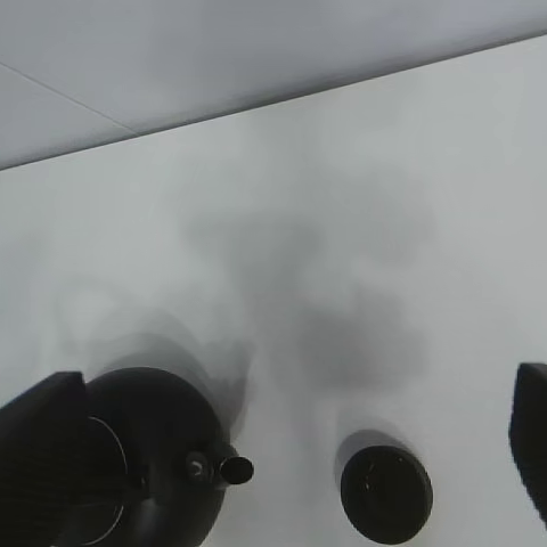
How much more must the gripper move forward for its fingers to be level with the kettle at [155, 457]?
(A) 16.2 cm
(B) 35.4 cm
A
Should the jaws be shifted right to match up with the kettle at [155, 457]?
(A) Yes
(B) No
B
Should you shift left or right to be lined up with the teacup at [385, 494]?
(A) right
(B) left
A
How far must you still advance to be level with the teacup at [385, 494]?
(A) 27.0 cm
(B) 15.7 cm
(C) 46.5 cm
B
